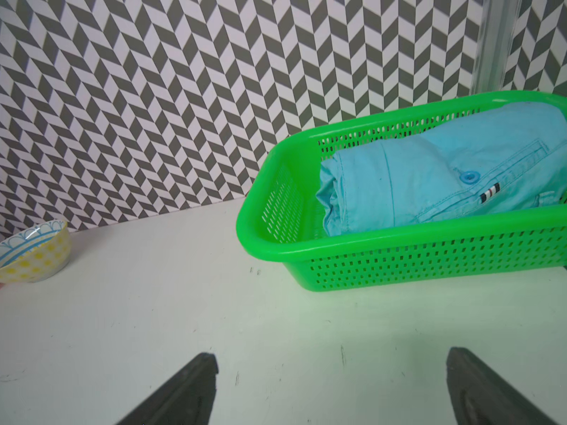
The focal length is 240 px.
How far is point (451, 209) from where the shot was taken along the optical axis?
0.648 ft

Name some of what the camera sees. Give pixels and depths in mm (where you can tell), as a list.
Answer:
- patterned bowl (21, 253)
- roll (437, 176): 202 mm
- basket wall (437, 257): 200 mm

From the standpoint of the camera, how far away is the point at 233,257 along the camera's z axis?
1.137ft

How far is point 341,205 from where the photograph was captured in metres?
0.217

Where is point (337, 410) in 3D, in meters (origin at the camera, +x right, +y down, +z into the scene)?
(0.042, 0.143, 0.176)

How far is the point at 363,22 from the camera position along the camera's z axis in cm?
33.8

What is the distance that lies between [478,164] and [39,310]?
1.905 ft

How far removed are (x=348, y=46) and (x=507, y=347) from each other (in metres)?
0.394

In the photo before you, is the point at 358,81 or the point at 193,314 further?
the point at 358,81

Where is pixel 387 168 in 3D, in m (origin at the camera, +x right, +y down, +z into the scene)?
(0.096, -0.037, 0.208)

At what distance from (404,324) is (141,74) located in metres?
0.485

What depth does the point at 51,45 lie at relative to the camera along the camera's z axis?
1.283 feet

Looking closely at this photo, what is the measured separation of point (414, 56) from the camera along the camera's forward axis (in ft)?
1.157

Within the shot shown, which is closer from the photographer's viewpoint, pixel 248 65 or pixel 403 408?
pixel 403 408

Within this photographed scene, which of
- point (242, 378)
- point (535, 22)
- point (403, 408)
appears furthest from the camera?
point (535, 22)

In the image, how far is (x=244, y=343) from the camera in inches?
9.49

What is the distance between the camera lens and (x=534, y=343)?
0.539 ft

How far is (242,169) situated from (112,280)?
263mm
